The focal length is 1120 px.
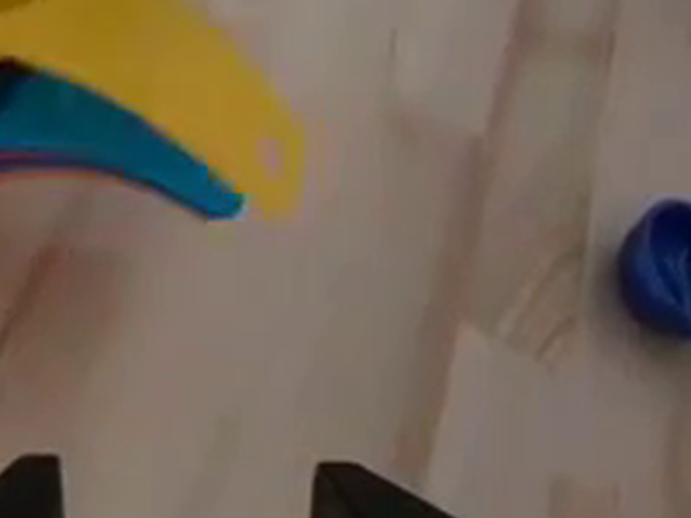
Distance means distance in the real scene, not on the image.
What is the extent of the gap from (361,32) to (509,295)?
0.109m

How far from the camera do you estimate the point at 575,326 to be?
1.385ft

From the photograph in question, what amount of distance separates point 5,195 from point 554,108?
9.45 inches

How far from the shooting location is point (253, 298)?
0.345m

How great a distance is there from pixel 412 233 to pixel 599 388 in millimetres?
87

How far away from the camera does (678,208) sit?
1.465 ft

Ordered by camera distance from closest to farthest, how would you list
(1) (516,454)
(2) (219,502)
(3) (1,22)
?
(3) (1,22), (2) (219,502), (1) (516,454)

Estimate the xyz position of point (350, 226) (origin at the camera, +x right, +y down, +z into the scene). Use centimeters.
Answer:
(0.0, -1.1, 38.1)

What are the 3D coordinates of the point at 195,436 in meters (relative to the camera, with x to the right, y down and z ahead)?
(-0.043, 0.050, 0.313)

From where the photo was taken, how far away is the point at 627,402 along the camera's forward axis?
1.381 feet

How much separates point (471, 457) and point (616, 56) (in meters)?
0.215

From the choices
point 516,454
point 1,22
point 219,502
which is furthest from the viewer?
point 516,454

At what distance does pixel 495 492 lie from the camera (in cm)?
36.9

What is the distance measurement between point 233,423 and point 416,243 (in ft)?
0.342

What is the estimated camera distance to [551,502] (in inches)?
14.97

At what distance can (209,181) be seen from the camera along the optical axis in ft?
0.892

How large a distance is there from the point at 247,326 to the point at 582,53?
22.3cm

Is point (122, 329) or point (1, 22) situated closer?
point (1, 22)

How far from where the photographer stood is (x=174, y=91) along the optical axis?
25.0cm

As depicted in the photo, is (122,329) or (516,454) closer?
(122,329)

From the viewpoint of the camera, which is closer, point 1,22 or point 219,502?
point 1,22

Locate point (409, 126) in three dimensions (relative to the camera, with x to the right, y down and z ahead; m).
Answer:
(0.021, -0.047, 0.417)

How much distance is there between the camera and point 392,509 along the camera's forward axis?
0.316 ft
